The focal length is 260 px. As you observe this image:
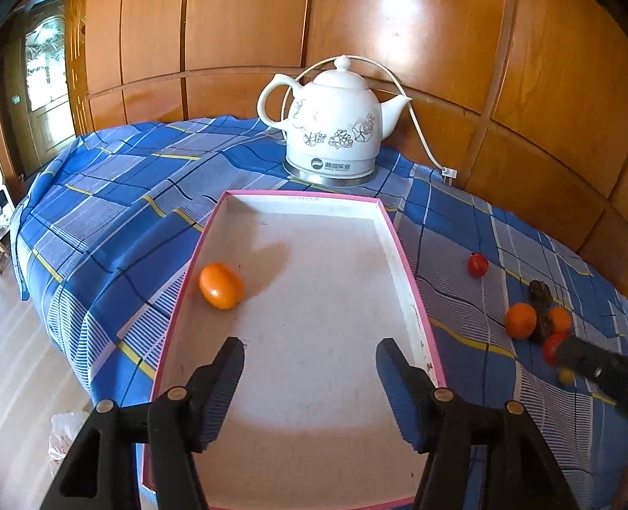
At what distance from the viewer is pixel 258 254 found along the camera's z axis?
0.258 m

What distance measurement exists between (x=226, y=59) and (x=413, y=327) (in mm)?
698

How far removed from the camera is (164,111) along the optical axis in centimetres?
66.0

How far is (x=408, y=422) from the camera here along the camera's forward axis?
0.068 metres

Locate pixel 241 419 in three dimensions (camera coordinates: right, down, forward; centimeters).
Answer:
(-4.8, 10.8, 14.3)

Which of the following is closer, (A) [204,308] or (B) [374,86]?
(A) [204,308]

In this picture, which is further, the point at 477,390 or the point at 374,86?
the point at 374,86

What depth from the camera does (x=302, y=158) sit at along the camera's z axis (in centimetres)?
37.4

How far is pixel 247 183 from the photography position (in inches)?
14.51

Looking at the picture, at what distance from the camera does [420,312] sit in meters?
0.192

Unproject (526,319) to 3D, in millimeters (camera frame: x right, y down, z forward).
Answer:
(223, 62, 199)

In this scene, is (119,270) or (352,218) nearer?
(119,270)

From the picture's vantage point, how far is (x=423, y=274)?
0.856ft

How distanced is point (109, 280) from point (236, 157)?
0.980ft

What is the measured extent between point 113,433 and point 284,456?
0.119 metres

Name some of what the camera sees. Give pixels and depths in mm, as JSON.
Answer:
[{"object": "pink-rimmed white tray", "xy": [409, 283], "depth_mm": 214}, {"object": "white electric kettle", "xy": [333, 130], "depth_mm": 329}]

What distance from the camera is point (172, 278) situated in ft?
0.747

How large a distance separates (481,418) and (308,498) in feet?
0.399
